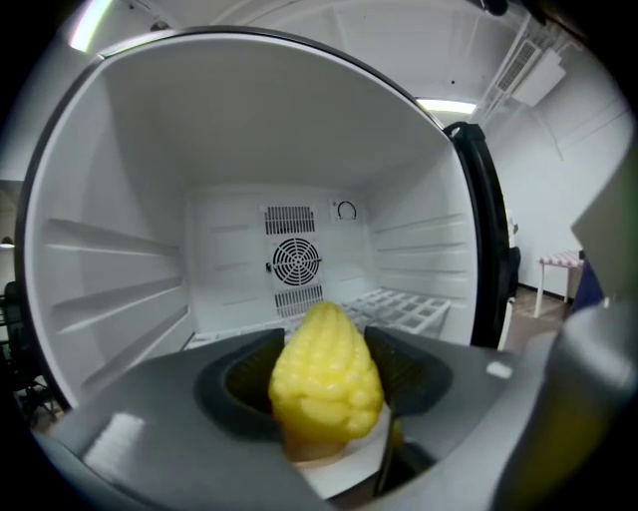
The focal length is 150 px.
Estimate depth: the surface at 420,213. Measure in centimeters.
The distance between the camera and the surface at 420,213 comes out to 22.2 cm.
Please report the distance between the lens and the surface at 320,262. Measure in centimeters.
The image puts the surface at 320,262 at a depth of 28.4 cm.
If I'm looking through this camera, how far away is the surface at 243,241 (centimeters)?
The image puts the surface at 243,241 at a depth of 22.9 cm.
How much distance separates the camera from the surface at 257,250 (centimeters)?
From the look of it, the surface at 257,250 is 23.9 cm from the camera.
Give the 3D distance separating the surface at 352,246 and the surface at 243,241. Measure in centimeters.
Measured in 3D, the distance from the surface at 352,246 to the surface at 243,241 is 21.4 cm.
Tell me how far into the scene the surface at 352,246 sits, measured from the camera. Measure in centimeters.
The scene depth at the surface at 352,246 is 32.0 cm.
